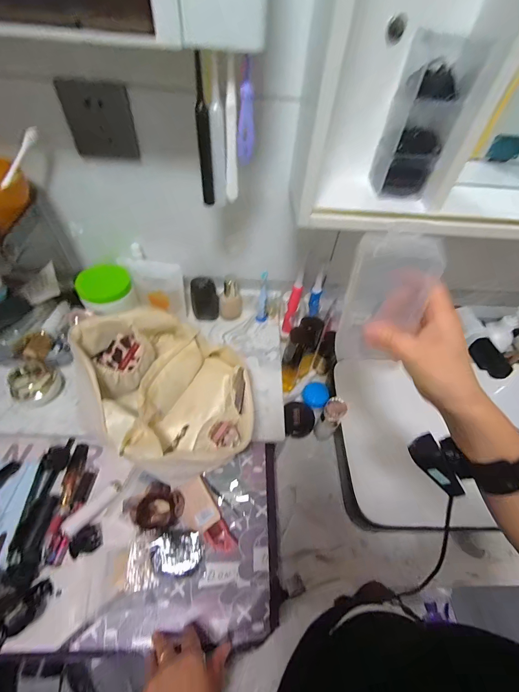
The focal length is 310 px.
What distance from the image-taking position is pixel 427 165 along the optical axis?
0.399 meters

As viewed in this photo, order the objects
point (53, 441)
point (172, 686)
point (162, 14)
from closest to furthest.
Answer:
point (162, 14), point (172, 686), point (53, 441)

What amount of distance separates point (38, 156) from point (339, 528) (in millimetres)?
734

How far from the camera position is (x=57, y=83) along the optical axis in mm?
378

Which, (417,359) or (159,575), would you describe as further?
(159,575)

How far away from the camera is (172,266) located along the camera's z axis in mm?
577

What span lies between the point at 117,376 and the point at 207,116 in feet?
1.267

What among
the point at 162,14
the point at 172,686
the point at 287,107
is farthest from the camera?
the point at 287,107

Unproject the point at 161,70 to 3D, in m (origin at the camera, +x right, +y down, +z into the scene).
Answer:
(-0.120, -0.337, 0.382)

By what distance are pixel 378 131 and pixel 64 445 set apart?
662 mm

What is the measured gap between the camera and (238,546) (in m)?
0.451

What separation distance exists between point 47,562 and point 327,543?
15.95 inches

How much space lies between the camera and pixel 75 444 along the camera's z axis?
20.26 inches

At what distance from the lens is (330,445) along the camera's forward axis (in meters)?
0.616

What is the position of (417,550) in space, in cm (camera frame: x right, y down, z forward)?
(26.6, 34.4, 52.5)

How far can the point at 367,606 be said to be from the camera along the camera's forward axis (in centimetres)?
39.0

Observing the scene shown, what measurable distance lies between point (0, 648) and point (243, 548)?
0.302m

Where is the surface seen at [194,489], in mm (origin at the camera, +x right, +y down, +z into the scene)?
(-98, 217, 471)

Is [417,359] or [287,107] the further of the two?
[287,107]

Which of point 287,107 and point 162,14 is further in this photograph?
point 287,107

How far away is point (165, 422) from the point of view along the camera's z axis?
517 millimetres

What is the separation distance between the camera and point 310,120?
416 millimetres

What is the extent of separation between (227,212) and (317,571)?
0.593 metres
